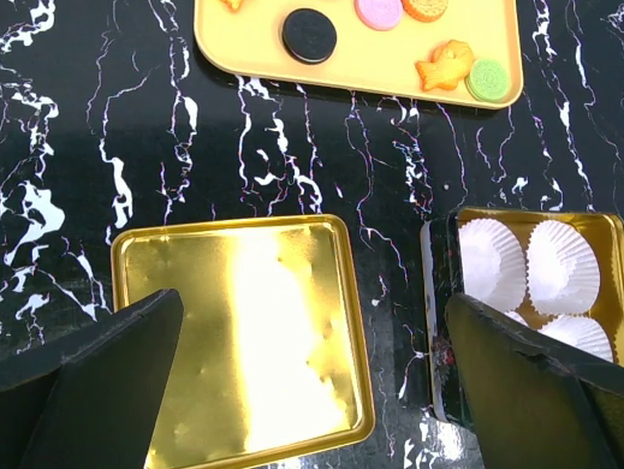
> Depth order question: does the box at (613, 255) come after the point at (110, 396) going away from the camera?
yes
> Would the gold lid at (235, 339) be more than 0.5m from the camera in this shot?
no
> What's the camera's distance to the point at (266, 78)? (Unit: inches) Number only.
15.2
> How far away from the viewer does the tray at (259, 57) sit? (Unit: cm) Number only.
38.9
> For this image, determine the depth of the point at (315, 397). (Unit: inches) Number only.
13.9
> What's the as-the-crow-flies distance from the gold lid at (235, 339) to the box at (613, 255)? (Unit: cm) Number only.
33.2
